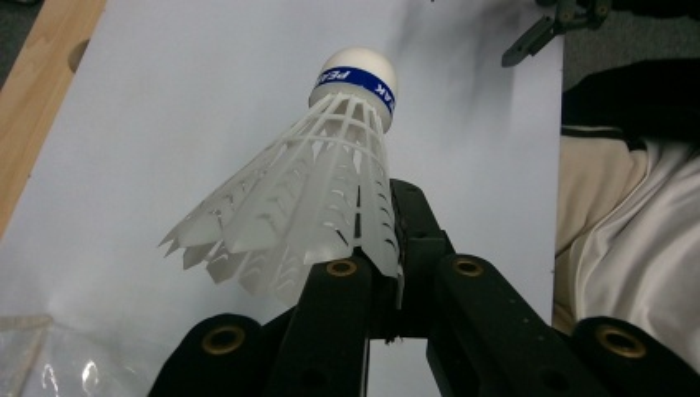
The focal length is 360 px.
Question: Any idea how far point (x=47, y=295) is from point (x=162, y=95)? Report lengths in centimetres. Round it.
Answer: About 21 centimetres apart.

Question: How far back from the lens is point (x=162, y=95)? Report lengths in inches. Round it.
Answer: Approximately 15 inches.

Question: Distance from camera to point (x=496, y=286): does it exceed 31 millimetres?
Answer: Yes

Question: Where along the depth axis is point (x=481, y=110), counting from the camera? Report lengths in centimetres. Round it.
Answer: I'd say 35 centimetres.

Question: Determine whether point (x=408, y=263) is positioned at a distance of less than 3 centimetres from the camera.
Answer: No

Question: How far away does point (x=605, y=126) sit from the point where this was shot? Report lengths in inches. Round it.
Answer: It's 17 inches away.

